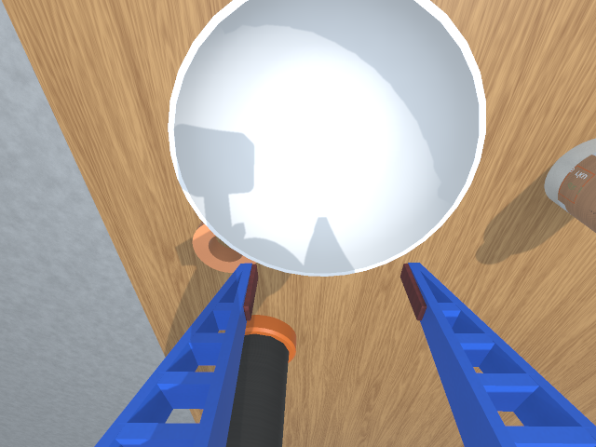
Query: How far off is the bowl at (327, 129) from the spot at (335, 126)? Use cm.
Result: 0.6
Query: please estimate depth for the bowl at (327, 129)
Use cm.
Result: 20.0
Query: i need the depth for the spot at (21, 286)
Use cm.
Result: 164.4
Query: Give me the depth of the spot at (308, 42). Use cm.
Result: 16.0
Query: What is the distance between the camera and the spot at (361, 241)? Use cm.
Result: 20.6
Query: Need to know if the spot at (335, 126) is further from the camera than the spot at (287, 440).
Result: no
